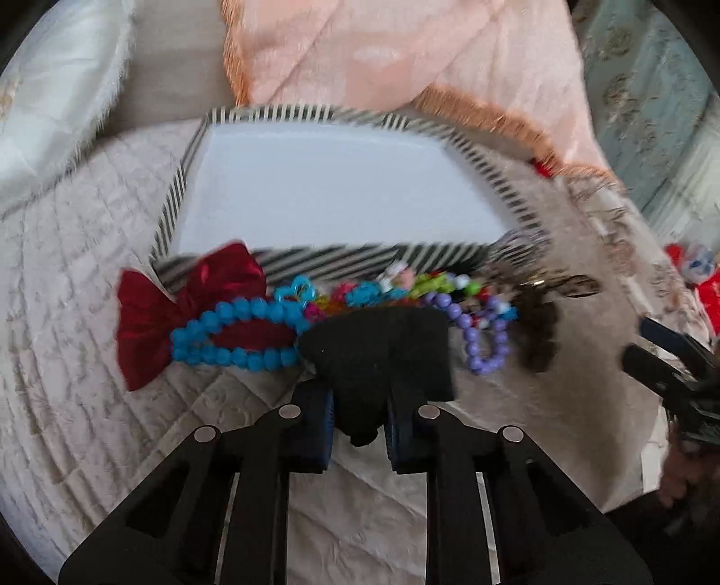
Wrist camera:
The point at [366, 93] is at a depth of 332 millimeters.
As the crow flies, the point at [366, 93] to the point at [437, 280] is 330 millimeters.
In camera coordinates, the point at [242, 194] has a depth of 211 millimeters.
